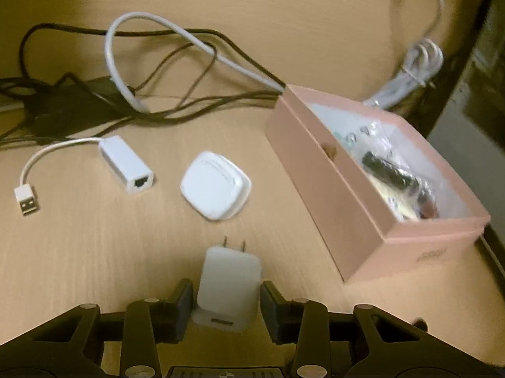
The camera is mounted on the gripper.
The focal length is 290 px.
To tow the box at [368, 244] closer to the centre of the photo, which side of it should the rope be tied to, right or left?
[A] left [B] right
=> A
After a horizontal flip (left swapped with right), which half of the image would the box at [368, 244] be in, left or right?
[A] left [B] right
=> A
If you stood behind the camera looking the way it points, which hand would be on the side of the white USB adapter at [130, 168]: right or left?
[A] right [B] left
=> B
